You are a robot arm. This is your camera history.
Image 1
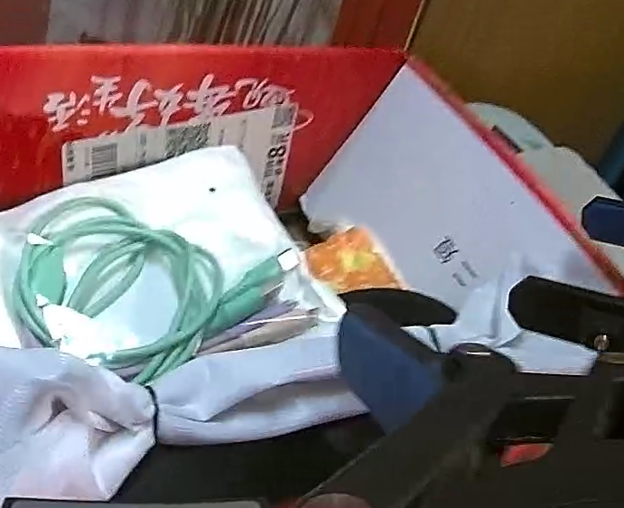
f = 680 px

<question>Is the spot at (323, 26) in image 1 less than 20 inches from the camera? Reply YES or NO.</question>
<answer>NO</answer>
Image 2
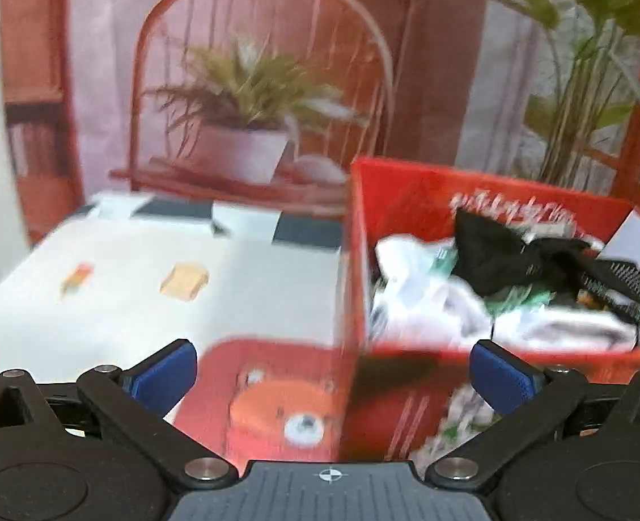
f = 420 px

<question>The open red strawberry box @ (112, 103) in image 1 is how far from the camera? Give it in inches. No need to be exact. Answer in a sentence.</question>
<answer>The range from the camera to the open red strawberry box @ (112, 103) in image 1 is 11 inches.</answer>
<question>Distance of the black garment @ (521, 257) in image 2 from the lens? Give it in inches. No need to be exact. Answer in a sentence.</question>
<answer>The camera is separated from the black garment @ (521, 257) in image 2 by 10 inches.</answer>
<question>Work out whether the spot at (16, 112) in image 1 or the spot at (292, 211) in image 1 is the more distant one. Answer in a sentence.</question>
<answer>Of the spot at (16, 112) in image 1 and the spot at (292, 211) in image 1, the one sitting further away is the spot at (292, 211) in image 1.</answer>
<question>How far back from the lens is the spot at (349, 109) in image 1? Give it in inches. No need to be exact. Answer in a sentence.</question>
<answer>The image puts the spot at (349, 109) in image 1 at a depth of 14 inches.</answer>
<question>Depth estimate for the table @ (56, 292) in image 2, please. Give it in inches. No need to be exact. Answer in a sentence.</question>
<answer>The z-distance from the camera to the table @ (56, 292) in image 2 is 14 inches.</answer>
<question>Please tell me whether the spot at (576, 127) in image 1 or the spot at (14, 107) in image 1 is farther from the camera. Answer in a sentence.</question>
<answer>Between the spot at (576, 127) in image 1 and the spot at (14, 107) in image 1, the greater distance from the camera belongs to the spot at (576, 127) in image 1.</answer>
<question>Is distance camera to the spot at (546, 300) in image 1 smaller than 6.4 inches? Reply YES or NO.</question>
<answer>NO</answer>
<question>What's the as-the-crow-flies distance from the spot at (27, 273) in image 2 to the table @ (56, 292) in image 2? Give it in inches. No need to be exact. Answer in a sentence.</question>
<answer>A straight line from the spot at (27, 273) in image 2 to the table @ (56, 292) in image 2 would be 2 inches long.</answer>
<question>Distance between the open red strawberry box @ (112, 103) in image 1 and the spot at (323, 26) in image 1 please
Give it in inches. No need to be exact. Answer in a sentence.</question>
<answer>The segment joining the open red strawberry box @ (112, 103) in image 1 and the spot at (323, 26) in image 1 has a length of 15 inches.</answer>
